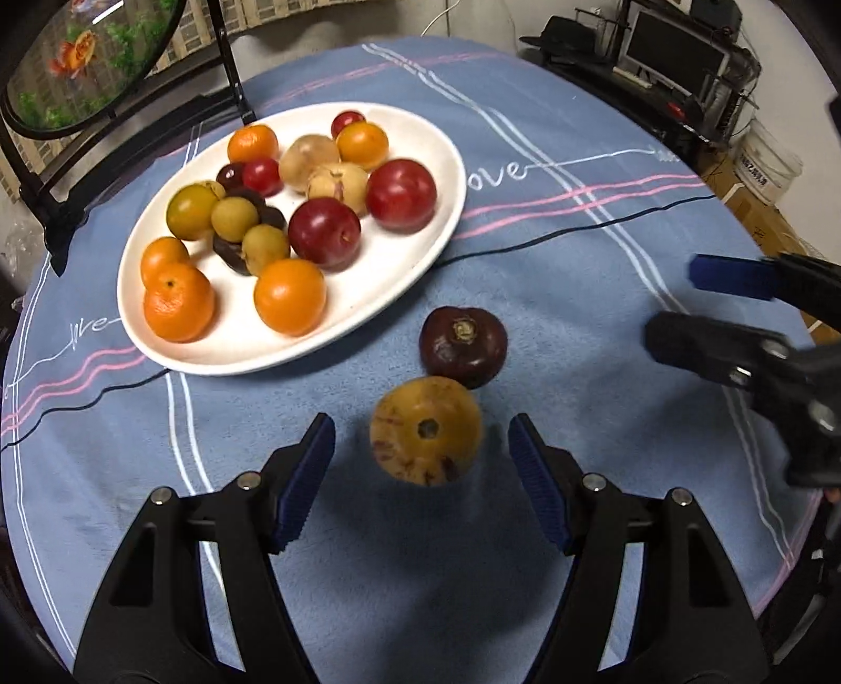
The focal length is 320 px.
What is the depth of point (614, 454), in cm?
13.0
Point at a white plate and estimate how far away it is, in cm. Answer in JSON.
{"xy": [389, 264], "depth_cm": 17.4}
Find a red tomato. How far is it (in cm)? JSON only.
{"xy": [401, 198], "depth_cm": 16.1}
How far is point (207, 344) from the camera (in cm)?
15.1
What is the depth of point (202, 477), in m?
0.129
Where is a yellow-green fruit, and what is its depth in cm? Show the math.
Pixel: (427, 423)
Endpoints: (369, 431), (482, 431)
Apparent size = 482 - 369 = 113 px
True size ≈ 4.3 cm
Depth = focal length × true size / apparent size = 320 × 4.3 / 113 = 12.2 cm
